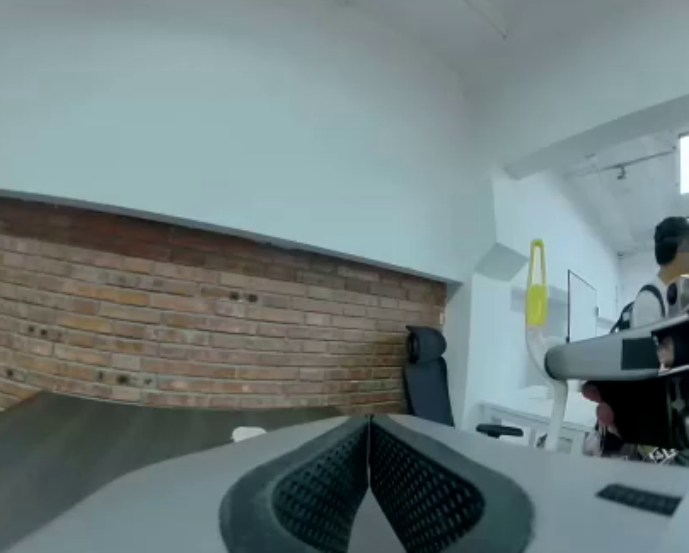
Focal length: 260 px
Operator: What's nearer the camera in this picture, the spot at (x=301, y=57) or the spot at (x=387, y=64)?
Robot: The spot at (x=301, y=57)
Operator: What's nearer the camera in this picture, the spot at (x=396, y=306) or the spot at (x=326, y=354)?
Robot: The spot at (x=326, y=354)
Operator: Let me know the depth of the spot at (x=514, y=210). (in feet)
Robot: About 4.3 ft
